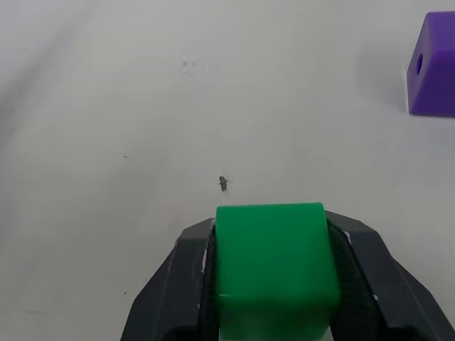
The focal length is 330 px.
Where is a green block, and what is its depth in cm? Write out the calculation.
Position in the image: (278, 286)
Endpoints: (216, 275), (335, 271)
Size in the image = √((335 - 216)² + (275 - 271)²) = 119 px
Real size ≈ 2.7 cm
Distance from the camera = focal length · real size / size in the image = 330 · 2.7 / 119 = 7.5 cm
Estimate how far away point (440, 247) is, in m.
0.104
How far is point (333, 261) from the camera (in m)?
0.076
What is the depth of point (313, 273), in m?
0.075
